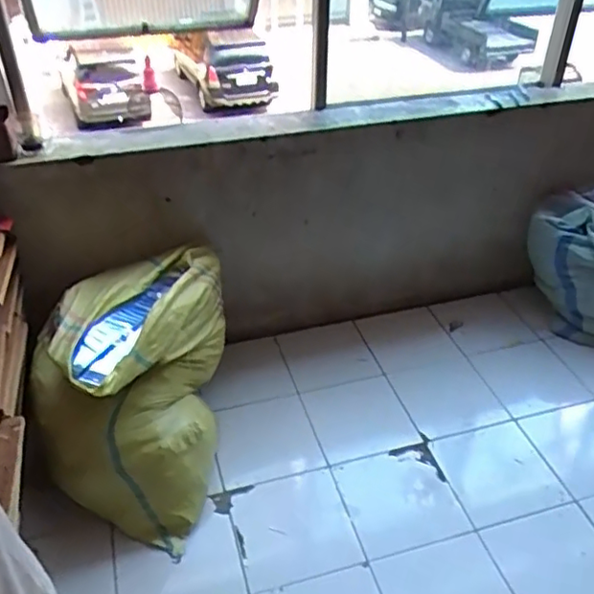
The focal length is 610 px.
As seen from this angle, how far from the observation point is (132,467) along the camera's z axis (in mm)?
1470

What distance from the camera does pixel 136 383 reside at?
148.9 cm

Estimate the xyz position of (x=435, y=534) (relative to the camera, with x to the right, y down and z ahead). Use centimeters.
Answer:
(35.5, 60.9, 157.7)

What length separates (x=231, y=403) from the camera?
203.3 centimetres

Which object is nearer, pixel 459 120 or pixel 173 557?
pixel 173 557

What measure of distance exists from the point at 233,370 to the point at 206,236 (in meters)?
0.485

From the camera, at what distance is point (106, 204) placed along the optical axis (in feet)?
5.872

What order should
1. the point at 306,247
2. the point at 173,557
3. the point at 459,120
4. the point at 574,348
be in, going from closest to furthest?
the point at 173,557 → the point at 459,120 → the point at 306,247 → the point at 574,348

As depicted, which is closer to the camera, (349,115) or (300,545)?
(300,545)

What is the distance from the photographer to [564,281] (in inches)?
79.48

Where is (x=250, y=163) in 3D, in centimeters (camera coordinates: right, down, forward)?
(-12.8, -36.9, 169.8)

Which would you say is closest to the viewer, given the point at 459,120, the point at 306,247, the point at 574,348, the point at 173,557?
the point at 173,557

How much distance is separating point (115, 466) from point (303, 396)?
0.668m

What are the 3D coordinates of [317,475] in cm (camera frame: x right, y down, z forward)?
(5.6, 48.3, 165.9)

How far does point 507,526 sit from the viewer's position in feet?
5.400

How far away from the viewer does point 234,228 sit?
1.824 meters

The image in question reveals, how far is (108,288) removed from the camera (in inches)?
64.16

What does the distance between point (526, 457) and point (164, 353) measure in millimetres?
1051

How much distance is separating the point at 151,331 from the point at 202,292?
0.184 metres

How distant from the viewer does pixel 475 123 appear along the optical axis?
1.713 metres

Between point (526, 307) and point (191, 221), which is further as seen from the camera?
point (526, 307)

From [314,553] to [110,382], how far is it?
0.643 m

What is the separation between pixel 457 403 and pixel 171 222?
3.390 feet
